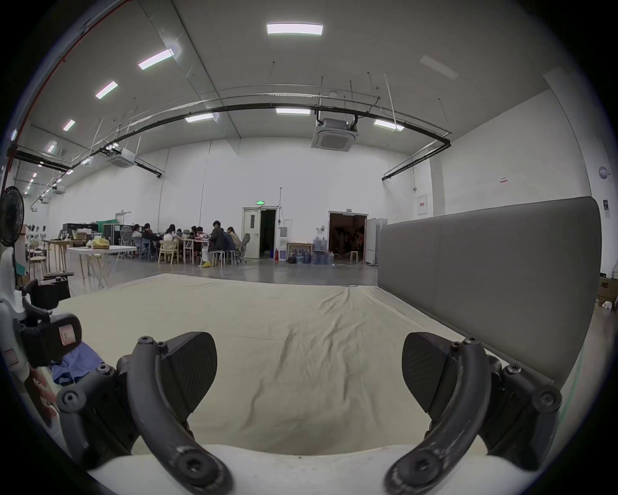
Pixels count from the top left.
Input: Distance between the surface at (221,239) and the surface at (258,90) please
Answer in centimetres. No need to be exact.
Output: 456
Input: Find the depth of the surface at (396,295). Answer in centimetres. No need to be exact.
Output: 111
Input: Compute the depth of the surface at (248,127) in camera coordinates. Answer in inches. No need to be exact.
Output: 240
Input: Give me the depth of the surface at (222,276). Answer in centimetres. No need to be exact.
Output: 390
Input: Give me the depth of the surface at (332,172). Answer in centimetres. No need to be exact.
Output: 729
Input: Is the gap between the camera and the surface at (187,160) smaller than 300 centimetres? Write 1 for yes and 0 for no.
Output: 0
